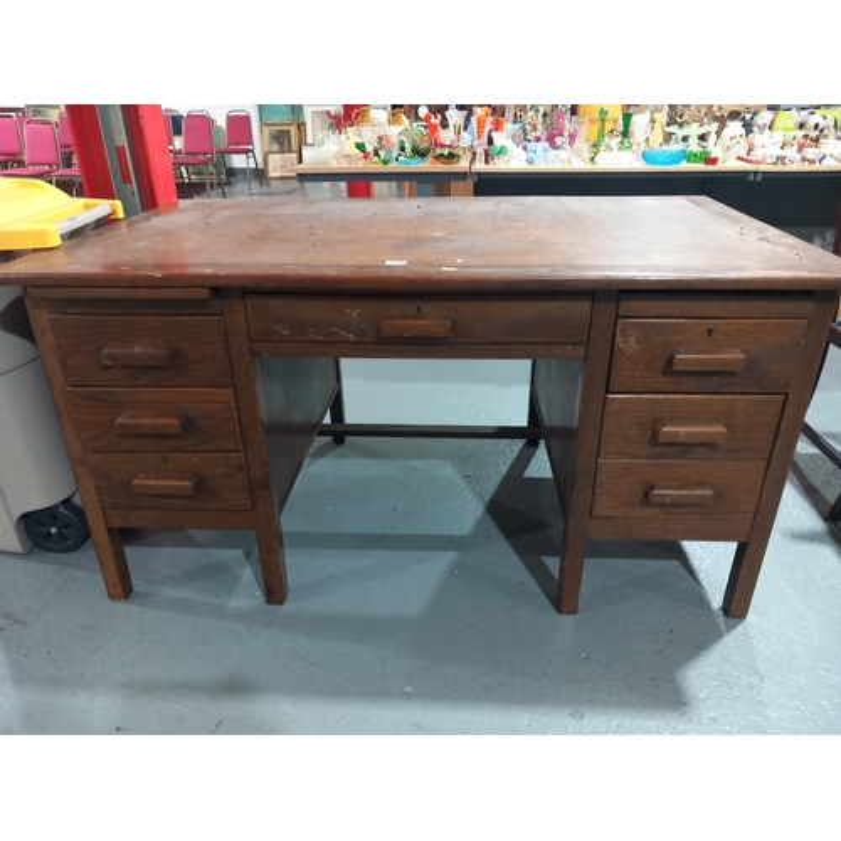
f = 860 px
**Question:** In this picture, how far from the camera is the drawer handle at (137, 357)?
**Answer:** Maybe 171 centimetres.

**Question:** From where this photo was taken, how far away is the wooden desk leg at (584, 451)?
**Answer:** About 178 centimetres.

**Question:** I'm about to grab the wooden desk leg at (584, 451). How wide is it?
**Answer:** Roughly 5 centimetres.

